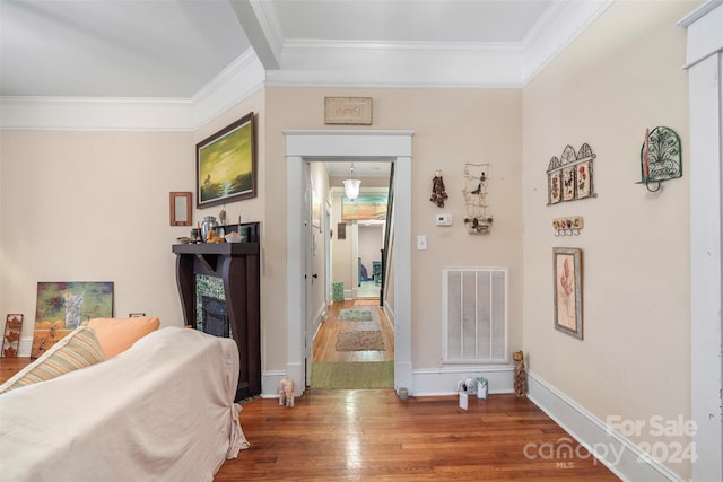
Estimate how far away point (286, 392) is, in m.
2.297
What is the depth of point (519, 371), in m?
2.395
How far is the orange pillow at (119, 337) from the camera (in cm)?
150.7
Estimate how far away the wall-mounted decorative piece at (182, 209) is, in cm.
325.4
